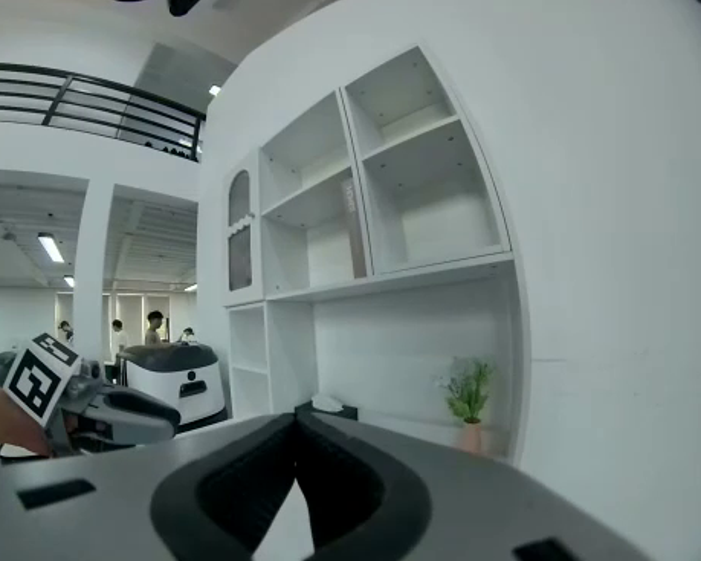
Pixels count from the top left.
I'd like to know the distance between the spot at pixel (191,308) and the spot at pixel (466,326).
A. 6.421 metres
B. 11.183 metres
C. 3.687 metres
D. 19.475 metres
A.

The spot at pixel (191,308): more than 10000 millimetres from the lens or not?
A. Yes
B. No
B.

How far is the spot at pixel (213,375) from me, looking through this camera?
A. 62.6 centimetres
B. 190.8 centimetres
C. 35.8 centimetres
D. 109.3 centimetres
D.

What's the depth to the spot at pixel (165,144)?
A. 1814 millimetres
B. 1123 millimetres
A.

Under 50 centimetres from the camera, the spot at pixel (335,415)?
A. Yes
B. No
B.

